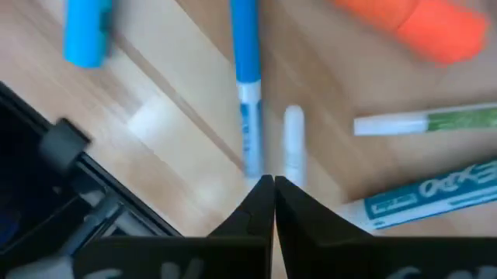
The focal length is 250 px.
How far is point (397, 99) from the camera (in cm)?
11.3
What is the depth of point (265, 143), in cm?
14.5
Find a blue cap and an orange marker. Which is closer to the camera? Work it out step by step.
Blue cap: pixel (244, 18), depth ~ 10.5 cm
Orange marker: pixel (443, 29), depth ~ 8.4 cm
Compare the depths: 8.4 < 10.5
Closer: orange marker
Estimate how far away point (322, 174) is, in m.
0.146
